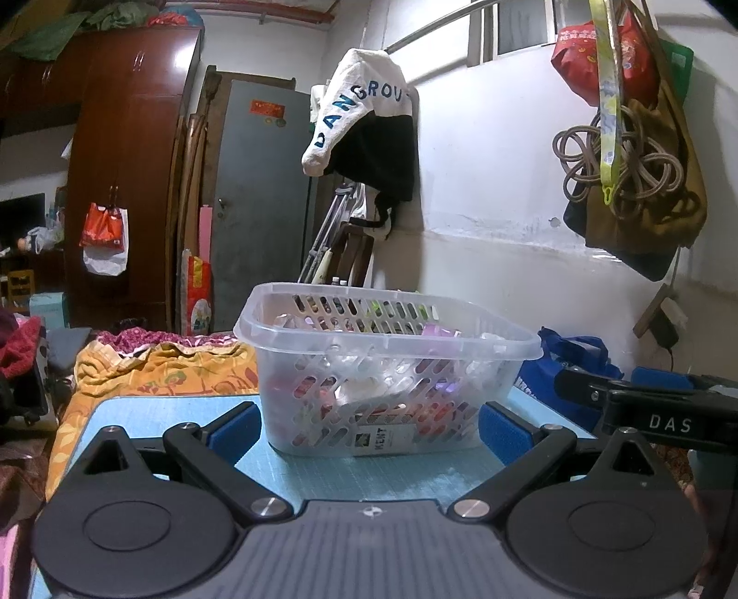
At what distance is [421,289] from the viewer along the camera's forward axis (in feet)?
4.513

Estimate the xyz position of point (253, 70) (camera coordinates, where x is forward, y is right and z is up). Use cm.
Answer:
(217.0, -97.7, 216.7)

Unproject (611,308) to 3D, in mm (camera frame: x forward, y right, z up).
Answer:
(670, 573, 44)

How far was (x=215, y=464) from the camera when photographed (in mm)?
74

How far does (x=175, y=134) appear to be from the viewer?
1712 millimetres

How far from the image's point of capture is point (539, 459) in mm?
76

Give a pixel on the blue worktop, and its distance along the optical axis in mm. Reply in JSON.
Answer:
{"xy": [152, 409], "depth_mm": 320}

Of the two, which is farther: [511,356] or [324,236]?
[324,236]

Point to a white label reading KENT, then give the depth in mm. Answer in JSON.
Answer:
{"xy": [376, 437], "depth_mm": 309}

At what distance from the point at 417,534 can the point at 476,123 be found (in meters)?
1.284

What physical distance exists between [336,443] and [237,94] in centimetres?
276.8

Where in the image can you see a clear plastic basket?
(387,363)

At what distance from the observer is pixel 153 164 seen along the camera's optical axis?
5.617 ft

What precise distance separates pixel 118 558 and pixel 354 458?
29.1 centimetres

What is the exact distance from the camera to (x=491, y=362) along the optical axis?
0.990 feet

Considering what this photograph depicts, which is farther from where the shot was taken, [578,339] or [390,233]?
[390,233]

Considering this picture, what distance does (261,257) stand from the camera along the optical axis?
2582mm

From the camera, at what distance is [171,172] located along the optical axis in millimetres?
1812

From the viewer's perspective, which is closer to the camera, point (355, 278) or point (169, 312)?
point (355, 278)

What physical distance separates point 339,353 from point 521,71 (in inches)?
44.75
